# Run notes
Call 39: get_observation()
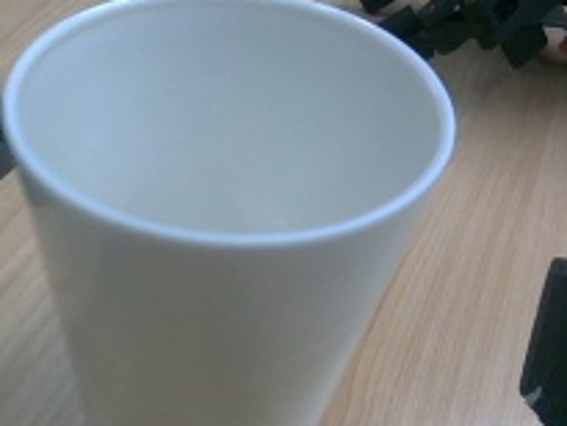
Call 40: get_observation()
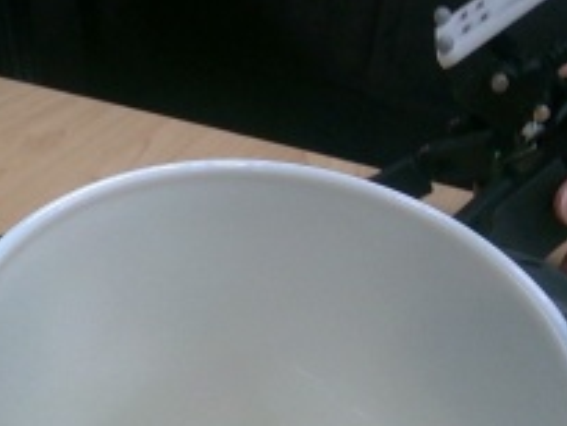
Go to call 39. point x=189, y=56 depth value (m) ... 0.128
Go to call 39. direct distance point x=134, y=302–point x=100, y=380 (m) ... 0.035
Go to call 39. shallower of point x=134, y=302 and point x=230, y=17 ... point x=134, y=302
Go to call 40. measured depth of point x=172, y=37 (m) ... 1.377
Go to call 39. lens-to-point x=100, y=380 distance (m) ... 0.112
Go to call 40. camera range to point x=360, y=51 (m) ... 1.207
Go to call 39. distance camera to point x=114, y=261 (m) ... 0.080
